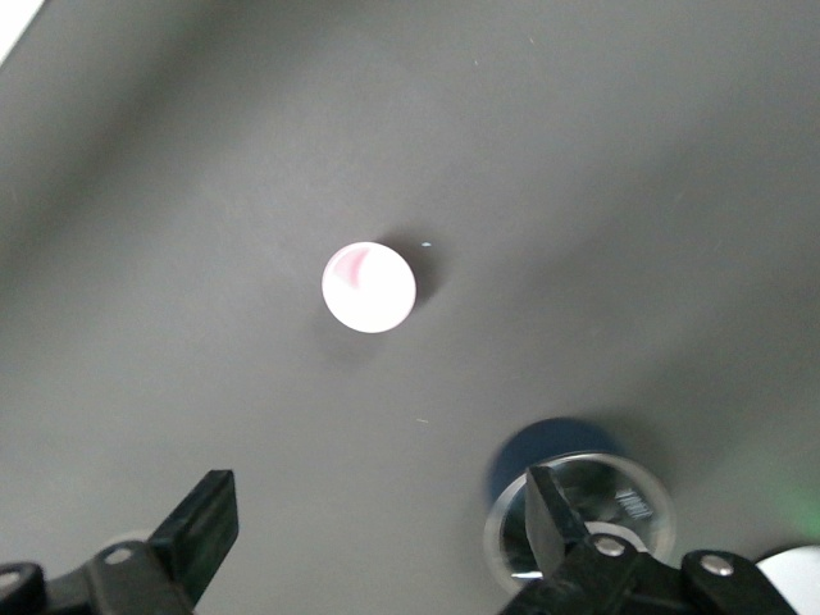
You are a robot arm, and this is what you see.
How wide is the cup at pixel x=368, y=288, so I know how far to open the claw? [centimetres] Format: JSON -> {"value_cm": 8.0}
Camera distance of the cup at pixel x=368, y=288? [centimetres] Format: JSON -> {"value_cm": 43.4}
